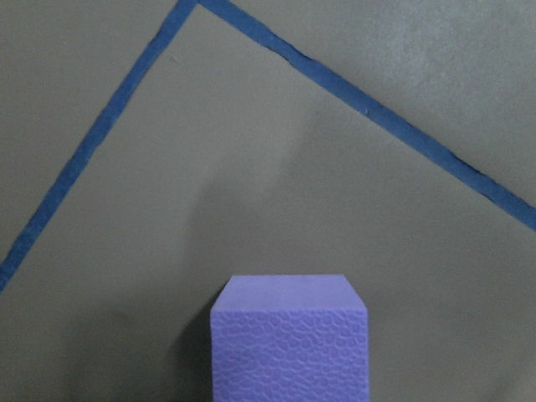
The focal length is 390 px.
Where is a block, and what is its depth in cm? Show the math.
Pixel: (291, 339)
Edges: (212, 338), (367, 338)
Apparent span = 367 - 212 = 155 px
Physical span ≈ 5.9 cm
Depth = focal length × physical span / apparent span = 390 × 5.9 / 155 = 14.8 cm
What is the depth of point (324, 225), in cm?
20.8
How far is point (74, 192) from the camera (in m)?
0.214
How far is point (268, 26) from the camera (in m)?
0.206
